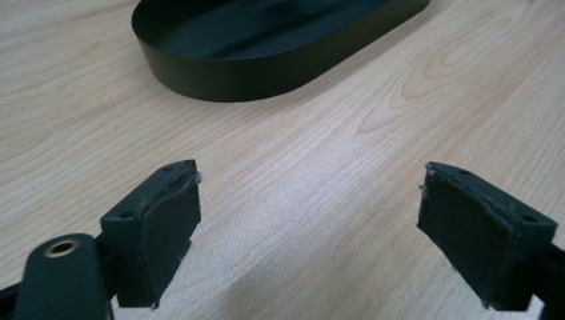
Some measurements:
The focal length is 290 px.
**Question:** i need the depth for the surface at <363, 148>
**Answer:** 0.161m.

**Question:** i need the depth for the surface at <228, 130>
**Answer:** 0.173m.

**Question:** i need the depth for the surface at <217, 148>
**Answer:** 0.164m.

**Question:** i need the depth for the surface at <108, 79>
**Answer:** 0.210m.

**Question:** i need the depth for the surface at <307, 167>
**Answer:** 0.154m.

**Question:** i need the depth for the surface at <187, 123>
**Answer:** 0.178m.

